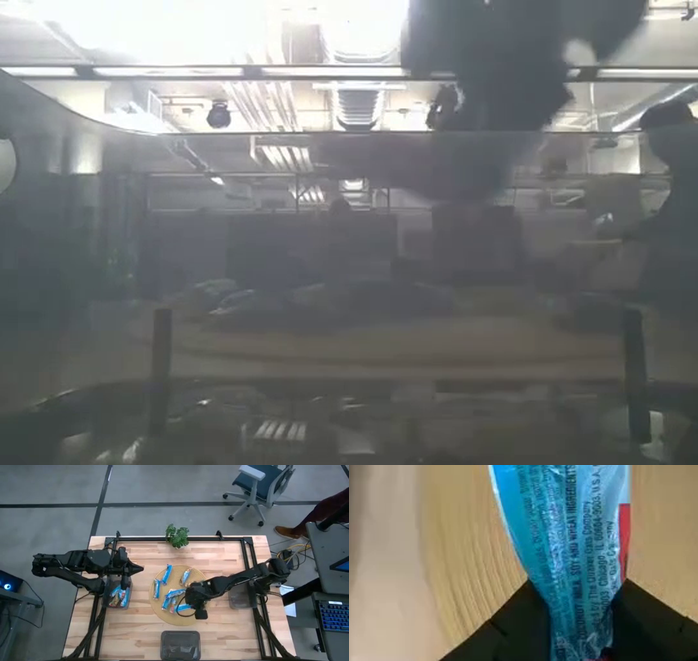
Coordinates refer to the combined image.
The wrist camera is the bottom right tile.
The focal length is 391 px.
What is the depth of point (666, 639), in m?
0.07
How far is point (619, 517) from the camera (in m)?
0.09
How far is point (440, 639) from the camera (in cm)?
19.8
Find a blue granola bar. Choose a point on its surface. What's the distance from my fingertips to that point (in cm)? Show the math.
Where the fingertips would meet: at (583, 590), depth ~ 10.9 cm
Blue granola bar: at (555, 492), depth ~ 8.3 cm
Forward = object depth - fingertip depth = 8.3 - 10.9 = -2.6 cm
Right of the fingertips ~ -0.9 cm
Down from the fingertips ~ -2.5 cm
Total distance = sqrt(forward**2 + right**2 + down**2) = sqrt((-2.6)**2 + (-0.9)**2 + (-2.5)**2) = 3.7 cm
